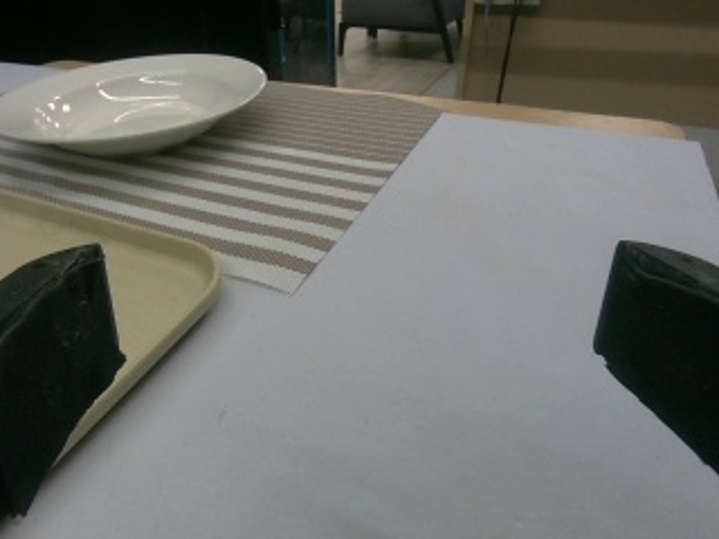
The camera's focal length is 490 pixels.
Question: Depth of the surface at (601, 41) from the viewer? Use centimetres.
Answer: 128.6

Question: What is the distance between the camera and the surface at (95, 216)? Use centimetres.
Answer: 25.8

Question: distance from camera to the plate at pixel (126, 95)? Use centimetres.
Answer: 43.0

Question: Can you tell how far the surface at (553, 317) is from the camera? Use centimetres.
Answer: 21.6

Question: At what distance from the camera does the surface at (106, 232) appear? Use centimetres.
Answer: 25.6

